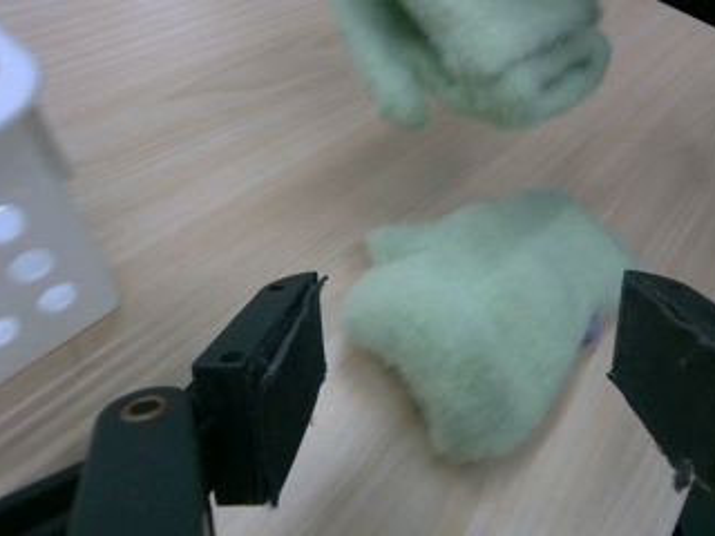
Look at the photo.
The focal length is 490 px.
**Question:** Where, right or left, would the white perforated plastic basket at (x=36, y=284) be in a top-bottom flipped copy of the picture?
**Answer:** Left

**Question:** From which side should air be blown at the fuzzy green toy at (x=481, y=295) to move it toward the photo's middle, left or right?
**Answer:** Right

